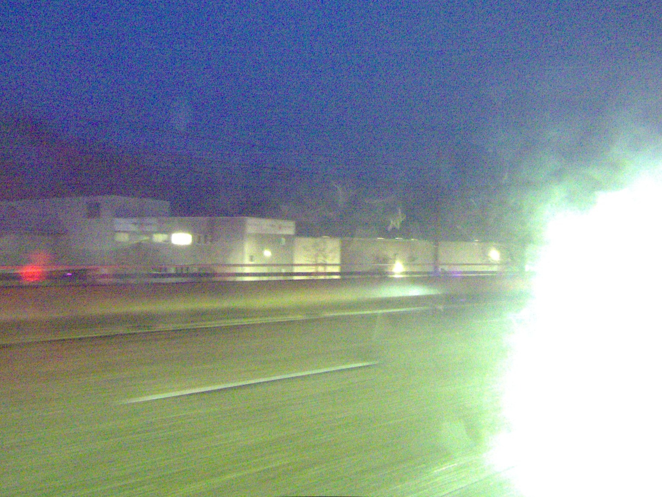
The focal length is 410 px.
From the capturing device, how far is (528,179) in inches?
1053

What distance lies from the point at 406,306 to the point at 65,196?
6698 centimetres

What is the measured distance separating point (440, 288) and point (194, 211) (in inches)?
1649

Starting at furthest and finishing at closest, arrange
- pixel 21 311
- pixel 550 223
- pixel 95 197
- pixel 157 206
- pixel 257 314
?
pixel 157 206
pixel 95 197
pixel 550 223
pixel 257 314
pixel 21 311

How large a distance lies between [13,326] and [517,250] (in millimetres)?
50261

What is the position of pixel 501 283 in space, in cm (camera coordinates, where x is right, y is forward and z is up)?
(527, 1268, -106)

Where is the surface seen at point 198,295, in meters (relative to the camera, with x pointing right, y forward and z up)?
(-2.53, 7.76, -0.86)

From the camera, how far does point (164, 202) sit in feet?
210

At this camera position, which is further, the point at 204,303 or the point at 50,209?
the point at 50,209

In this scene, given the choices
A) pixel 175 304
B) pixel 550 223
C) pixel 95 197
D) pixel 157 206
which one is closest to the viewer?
pixel 175 304

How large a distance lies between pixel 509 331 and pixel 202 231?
145ft

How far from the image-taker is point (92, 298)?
22.5 feet

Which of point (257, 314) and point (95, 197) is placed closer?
point (257, 314)

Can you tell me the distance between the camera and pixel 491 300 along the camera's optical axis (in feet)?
39.6

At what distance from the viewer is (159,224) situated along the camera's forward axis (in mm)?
50866

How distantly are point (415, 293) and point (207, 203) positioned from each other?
36511 millimetres

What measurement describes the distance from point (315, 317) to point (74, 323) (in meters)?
4.44

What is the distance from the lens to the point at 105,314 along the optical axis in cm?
690

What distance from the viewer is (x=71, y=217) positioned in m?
61.0

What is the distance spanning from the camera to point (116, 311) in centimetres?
699

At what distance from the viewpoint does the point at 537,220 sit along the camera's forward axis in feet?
149

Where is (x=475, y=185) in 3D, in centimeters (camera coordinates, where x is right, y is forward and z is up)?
(1080, 3065, 451)
